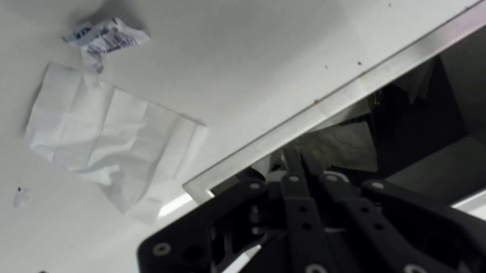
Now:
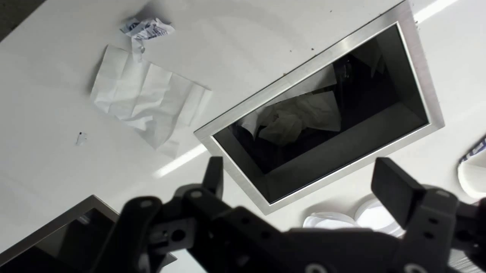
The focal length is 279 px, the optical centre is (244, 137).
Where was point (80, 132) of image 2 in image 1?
[19, 188]
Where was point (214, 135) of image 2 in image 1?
[212, 188]
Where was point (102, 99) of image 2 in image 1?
[43, 143]
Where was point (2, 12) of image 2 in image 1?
out of view
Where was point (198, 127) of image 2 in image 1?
[188, 179]
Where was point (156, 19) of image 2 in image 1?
[116, 21]
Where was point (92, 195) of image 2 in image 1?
[43, 271]
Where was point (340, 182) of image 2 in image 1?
hidden
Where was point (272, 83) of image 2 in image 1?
[297, 115]
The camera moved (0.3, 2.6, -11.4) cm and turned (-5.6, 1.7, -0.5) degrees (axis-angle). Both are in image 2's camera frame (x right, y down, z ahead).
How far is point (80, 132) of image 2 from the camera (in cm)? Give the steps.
In image 1: (19, 188)
Lens distortion: small
Without the rotation = (19, 188) rotated by (5.6, -1.7, 0.5) degrees = (8, 159)
Shift in x = 8 - 80 = -72 px
Pixels from centre = 8 - 244 = -236 px
Depth = (focal length * move right - pixels from centre * move ahead) / shift = (279 * 0.3 - (-236) * (-11.4)) / (-72) = (83.7 - 2690.4) / (-72) = -2606.7 / (-72) = 36.2 cm
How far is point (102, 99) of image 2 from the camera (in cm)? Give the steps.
In image 1: (43, 143)
Lens distortion: small
Without the rotation = (43, 143) rotated by (5.6, -1.7, 0.5) degrees = (30, 114)
Shift in x = 30 - 102 = -72 px
Pixels from centre = 30 - 244 = -214 px
Depth = (focal length * move right - pixels from centre * move ahead) / shift = (279 * 0.3 - (-214) * (-11.4)) / (-72) = (83.7 - 2439.6) / (-72) = -2355.9 / (-72) = 32.7 cm
